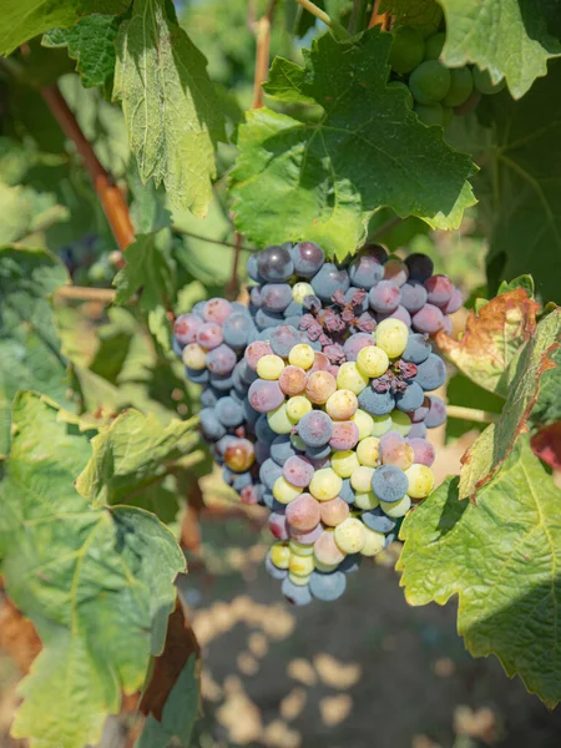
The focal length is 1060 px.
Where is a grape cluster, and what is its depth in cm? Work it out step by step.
Pixel: (322, 402)
Edge pixels: (319, 247), (319, 599)
Apparent size = 599 - 247 = 352 px
Physical size: about 15.7 cm
Depth = focal length * physical size / apparent size = 1060 * 15.7 / 352 = 47.3 cm
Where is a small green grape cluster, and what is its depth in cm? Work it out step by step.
Pixel: (434, 77)
Edge pixels: (392, 44), (473, 106)
Apparent size = sqrt((473 - 392)^2 + (106 - 44)^2) = 102 px
Physical size: about 4.5 cm
Depth = focal length * physical size / apparent size = 1060 * 4.5 / 102 = 46.8 cm
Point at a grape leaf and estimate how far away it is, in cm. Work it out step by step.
Pixel: (342, 153)
Edge pixels: (237, 161), (466, 156)
Apparent size = sqrt((466 - 237)^2 + (161 - 156)^2) = 229 px
Physical size: about 10.1 cm
Depth = focal length * physical size / apparent size = 1060 * 10.1 / 229 = 46.8 cm
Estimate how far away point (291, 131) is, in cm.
47.4
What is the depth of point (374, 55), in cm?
44.1
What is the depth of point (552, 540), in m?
0.463
